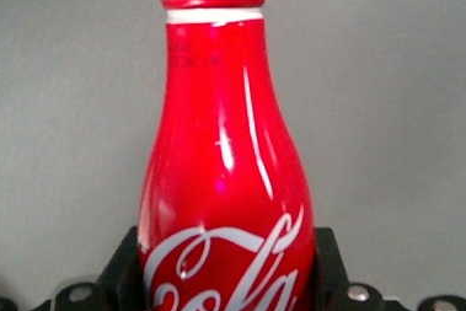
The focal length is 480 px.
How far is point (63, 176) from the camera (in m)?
0.325
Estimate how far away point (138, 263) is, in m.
0.130
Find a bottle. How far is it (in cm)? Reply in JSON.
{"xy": [226, 235], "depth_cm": 11.2}
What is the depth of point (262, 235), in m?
0.114
